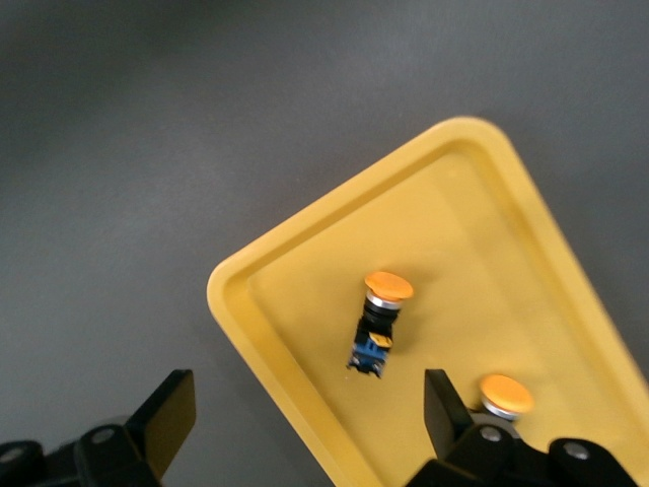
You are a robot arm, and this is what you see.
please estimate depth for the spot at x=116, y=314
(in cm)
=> 39.2 cm.
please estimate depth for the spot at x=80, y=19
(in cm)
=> 32.7 cm.
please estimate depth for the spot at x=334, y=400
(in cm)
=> 36.8 cm.
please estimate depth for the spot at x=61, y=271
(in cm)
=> 39.1 cm.
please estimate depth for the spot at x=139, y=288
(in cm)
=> 38.0 cm.
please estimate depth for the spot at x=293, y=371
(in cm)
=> 35.9 cm.
